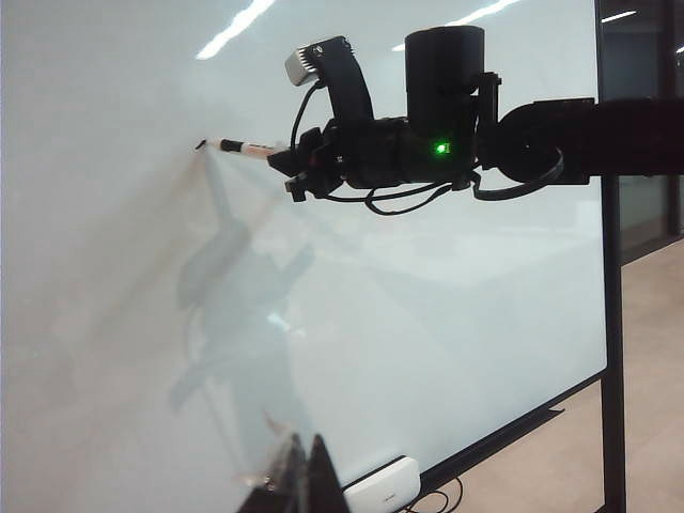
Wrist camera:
Order the spot at pixel (20, 290) and the spot at pixel (643, 198) by distance to the camera: which is closest? Answer in JSON.
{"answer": "spot at pixel (20, 290)"}
Does the spot at pixel (222, 237) or the spot at pixel (410, 463) sit farther from the camera? Answer in JSON.
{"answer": "spot at pixel (410, 463)"}
What's the camera depth reading for the spot at pixel (667, 26), in m? Roughly is fine. Answer in JSON.
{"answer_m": 3.14}
At what distance from the camera does the spot at pixel (22, 154) appear, in m? Roughly is fine. Answer in JSON.
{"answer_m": 0.45}
the depth at the spot at pixel (269, 261), in m? Roughly is fine. Answer in JSON.
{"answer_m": 0.59}
Tell me the distance between the spot at pixel (222, 237) and the spot at pixel (20, 290). Answer in m. Roughly is fine. Answer in JSON.
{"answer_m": 0.20}
